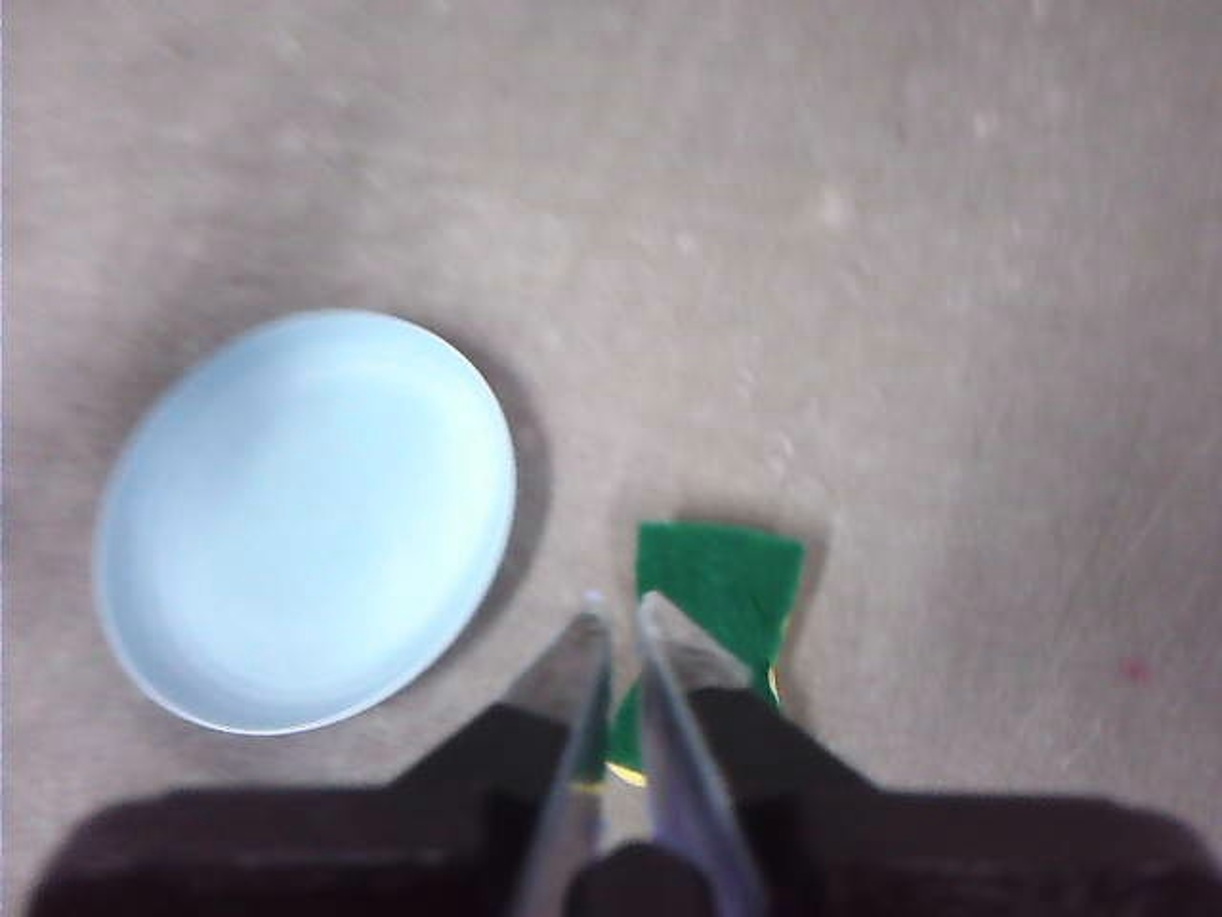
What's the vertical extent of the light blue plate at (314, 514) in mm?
22
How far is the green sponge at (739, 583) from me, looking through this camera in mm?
334
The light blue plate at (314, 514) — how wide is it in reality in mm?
201
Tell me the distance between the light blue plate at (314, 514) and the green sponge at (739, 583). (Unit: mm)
211
